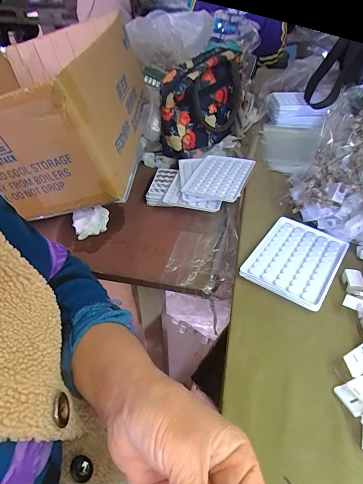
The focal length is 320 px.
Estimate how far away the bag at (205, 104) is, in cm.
65.0
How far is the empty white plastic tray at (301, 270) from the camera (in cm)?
40.1
